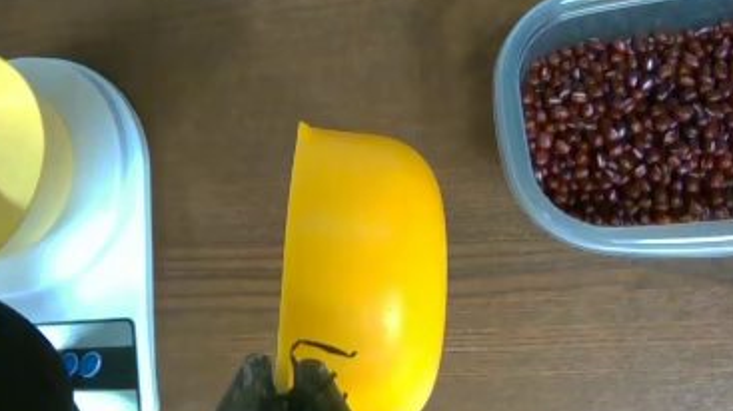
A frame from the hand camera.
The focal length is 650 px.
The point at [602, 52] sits 319 mm from the camera.
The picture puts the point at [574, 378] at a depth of 343 mm.
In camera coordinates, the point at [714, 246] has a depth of 273 mm.
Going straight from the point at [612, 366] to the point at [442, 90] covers 165 mm.
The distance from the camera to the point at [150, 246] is 369 mm.
